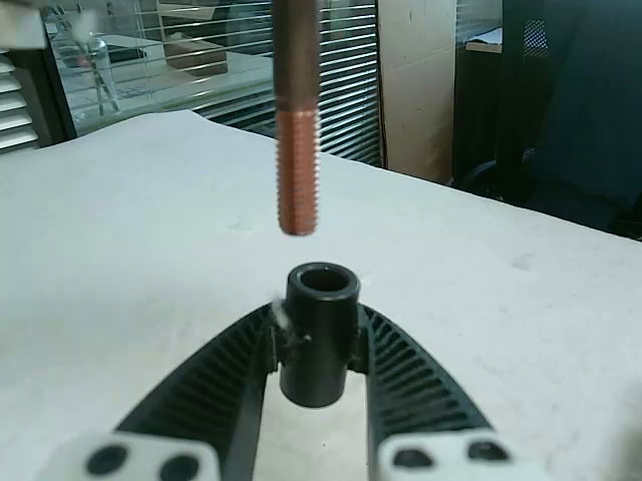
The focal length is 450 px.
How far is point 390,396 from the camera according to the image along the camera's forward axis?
0.093 m

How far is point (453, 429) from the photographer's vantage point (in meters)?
0.083

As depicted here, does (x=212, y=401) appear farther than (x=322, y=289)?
No

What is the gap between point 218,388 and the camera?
0.095 m

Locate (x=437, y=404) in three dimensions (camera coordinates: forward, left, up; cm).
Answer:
(9.1, -2.2, -3.3)

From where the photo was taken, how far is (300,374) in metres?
0.125

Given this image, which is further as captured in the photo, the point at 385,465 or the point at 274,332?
the point at 274,332

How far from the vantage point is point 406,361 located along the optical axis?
10.5 cm

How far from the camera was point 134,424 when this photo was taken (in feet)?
0.274

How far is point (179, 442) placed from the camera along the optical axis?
77 mm

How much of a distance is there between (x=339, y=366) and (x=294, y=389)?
1.5 cm

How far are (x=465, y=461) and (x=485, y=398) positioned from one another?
207mm

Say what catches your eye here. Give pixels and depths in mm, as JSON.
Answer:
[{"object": "black sleeve", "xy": [321, 331], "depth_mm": 118}]

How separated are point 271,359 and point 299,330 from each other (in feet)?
0.036

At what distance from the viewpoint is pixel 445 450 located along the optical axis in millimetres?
76

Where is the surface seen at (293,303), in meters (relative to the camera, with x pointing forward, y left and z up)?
(0.120, 0.009, -0.017)

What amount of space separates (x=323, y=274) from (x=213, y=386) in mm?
46
